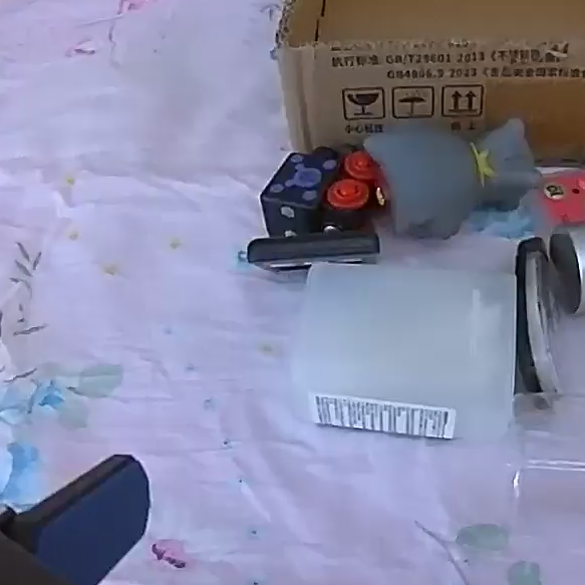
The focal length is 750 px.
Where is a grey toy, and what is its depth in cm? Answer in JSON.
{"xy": [439, 175], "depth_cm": 33.4}
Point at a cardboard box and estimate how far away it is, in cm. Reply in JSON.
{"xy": [455, 3], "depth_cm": 48.3}
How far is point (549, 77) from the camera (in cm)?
34.5
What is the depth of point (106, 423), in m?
0.292
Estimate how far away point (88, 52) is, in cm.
46.8
